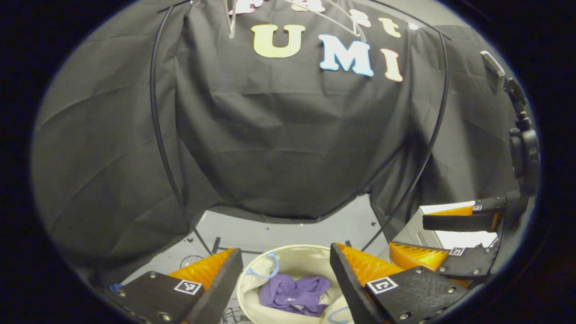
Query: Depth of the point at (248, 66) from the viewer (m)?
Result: 0.772
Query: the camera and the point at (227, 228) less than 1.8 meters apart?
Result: Yep.
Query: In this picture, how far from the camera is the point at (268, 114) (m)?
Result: 0.856
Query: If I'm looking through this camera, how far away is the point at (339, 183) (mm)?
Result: 1125
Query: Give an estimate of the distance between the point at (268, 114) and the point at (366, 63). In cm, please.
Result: 68.1
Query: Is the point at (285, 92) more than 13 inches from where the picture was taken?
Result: Yep.
